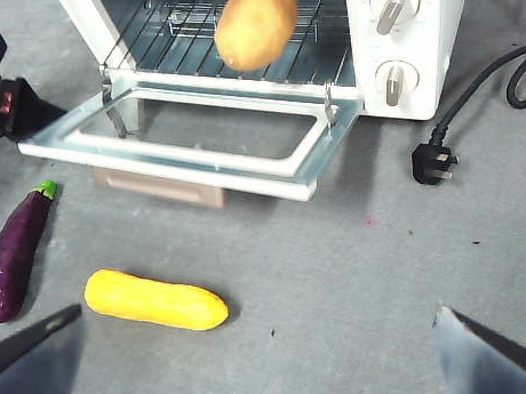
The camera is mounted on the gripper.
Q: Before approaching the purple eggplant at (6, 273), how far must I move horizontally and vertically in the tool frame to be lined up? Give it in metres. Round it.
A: left by 0.24 and down by 0.15
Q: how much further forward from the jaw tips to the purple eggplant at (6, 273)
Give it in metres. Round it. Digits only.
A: 0.32
